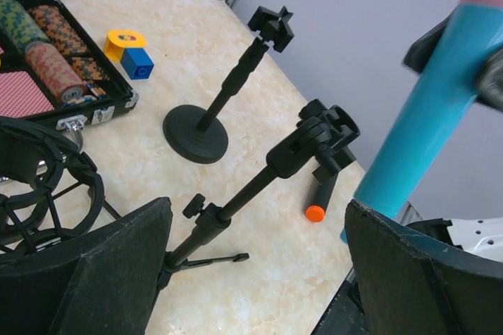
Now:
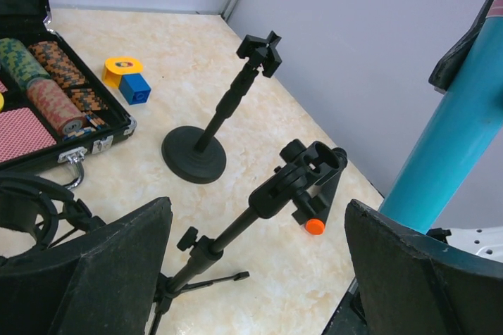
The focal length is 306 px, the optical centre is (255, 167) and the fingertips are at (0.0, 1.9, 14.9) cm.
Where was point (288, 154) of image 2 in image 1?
[309, 113]
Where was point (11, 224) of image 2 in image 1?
[10, 173]
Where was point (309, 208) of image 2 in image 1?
[333, 164]
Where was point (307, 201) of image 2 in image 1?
[331, 156]
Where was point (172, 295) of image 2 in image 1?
[171, 270]
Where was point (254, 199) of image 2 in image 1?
[273, 156]
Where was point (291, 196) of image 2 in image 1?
[313, 152]
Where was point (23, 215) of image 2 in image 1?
[24, 163]
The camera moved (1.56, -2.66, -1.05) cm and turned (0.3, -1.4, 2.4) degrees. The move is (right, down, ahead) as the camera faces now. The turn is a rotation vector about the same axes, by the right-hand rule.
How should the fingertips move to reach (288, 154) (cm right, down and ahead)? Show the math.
In image 1: (309, 113)
Lens distortion: small
With the camera's turn undone = (309, 113) rotated by (-0.3, 1.4, -2.4) degrees = (314, 112)
Shift in y = 112 − 154 = -42 px
Pixels from centre = 112 − 167 = -55 px
Depth = (focal length × move down − pixels from centre × move ahead) ÷ shift = (306 × (-2.66) − (-55) × (-1.05)) ÷ (-42) = (-813.96 − 57.75) ÷ (-42) = -871.71 ÷ (-42) = 20.8 cm
Right of the camera = (x − centre x) × depth ÷ focal length = (288 − 255) × 20.8 ÷ 306 = 2.2 cm
Down from the camera = (y − centre y) × depth ÷ focal length = (154 − 167) × 20.8 ÷ 306 = -0.9 cm
From the fingertips = (right, down, depth) − fingertips = (2.2, -0.9, 20.8) − (0.0, 1.9, 14.9) = (2.2, -2.8, 5.9) cm
Between the fingers? no
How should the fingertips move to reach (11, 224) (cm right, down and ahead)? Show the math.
In image 1: (10, 173)
Lens distortion: small
With the camera's turn undone = (10, 173) rotated by (-0.3, 1.4, -2.4) degrees = (22, 184)
Shift in y = 184 − 224 = -40 px
Pixels from centre = 184 − 167 = 17 px
Depth = (focal length × move down − pixels from centre × move ahead) ÷ shift = (306 × (-2.66) − 17 × (-1.05)) ÷ (-40) = (-813.96 − (-17.85)) ÷ (-40) = -796.11 ÷ (-40) = 19.9 cm
Right of the camera ≈ -16.1 cm
Down from the camera ≈ 3.8 cm
From the fingertips = (right, down, depth) − fingertips = (-16.1, 3.8, 19.9) − (0.0, 1.9, 14.9) = (-16.1, 1.9, 5.0) cm
Between the fingers? no
